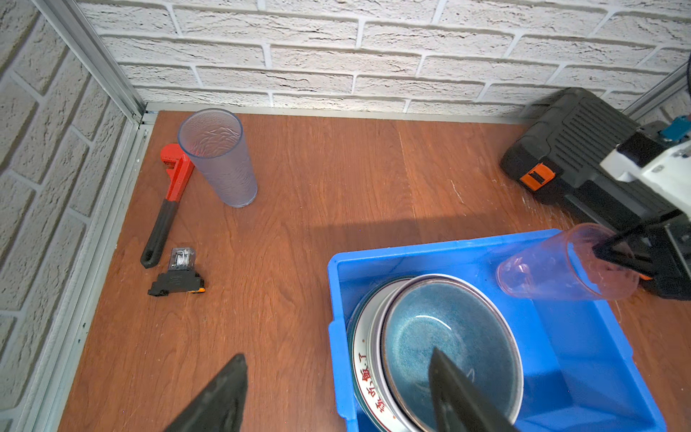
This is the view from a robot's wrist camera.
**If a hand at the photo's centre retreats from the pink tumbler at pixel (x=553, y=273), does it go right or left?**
left

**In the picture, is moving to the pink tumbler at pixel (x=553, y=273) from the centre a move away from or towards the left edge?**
away from

